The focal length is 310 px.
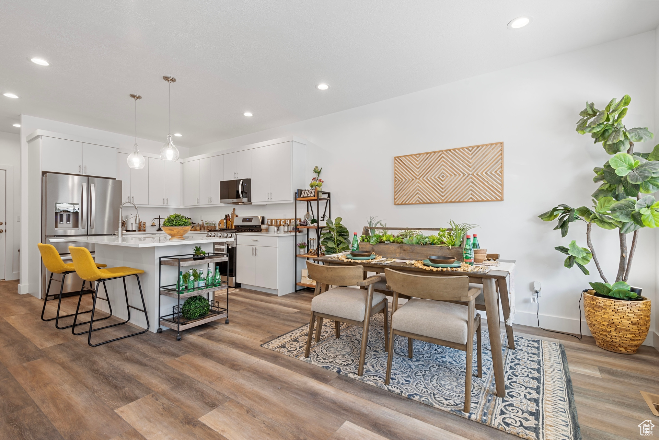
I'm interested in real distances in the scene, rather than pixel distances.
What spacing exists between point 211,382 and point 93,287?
3.47 metres

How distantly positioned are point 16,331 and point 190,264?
1882mm

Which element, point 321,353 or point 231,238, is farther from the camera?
point 231,238

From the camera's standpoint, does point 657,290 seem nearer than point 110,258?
Yes

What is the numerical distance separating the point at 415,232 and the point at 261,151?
288 cm

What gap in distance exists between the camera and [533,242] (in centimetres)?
321

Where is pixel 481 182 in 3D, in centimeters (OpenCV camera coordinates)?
(172, -43, 347)

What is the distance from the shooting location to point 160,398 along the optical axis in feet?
6.25

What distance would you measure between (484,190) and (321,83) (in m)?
2.27

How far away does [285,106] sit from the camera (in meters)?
4.43

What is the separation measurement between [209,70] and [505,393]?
388cm

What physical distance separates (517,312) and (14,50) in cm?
568

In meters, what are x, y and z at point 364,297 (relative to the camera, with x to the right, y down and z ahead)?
(0.26, 0.59, 2.32)

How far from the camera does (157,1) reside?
229cm

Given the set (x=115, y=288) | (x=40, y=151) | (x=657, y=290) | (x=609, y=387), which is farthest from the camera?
(x=40, y=151)

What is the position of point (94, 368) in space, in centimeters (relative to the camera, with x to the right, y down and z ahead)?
(-175, 111, 228)

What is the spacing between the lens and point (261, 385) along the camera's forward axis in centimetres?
206

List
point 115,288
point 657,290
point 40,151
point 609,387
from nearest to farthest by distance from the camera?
1. point 609,387
2. point 657,290
3. point 115,288
4. point 40,151

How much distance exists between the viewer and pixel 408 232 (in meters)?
3.06

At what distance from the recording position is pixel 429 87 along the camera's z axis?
3832 millimetres

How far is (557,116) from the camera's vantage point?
3.09 meters

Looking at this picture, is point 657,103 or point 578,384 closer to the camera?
point 578,384

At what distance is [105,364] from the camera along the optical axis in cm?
234
